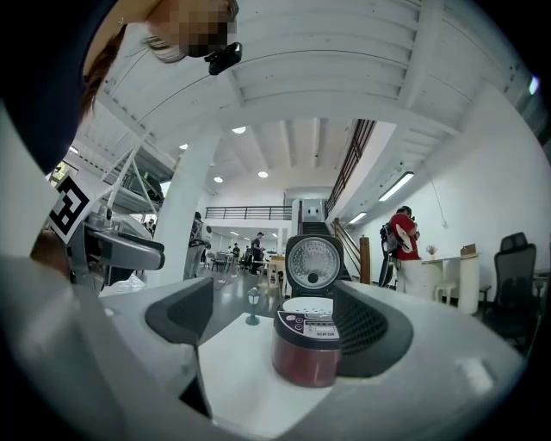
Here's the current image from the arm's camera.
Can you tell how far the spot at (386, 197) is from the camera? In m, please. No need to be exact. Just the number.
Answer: 2.45
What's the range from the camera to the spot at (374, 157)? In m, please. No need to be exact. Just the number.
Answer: 1.75
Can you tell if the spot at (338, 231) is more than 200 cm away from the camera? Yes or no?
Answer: Yes.
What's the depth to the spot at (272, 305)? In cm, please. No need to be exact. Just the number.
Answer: 203
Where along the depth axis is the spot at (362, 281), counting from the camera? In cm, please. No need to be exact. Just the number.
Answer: 211
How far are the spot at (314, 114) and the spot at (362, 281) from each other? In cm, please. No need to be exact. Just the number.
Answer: 292
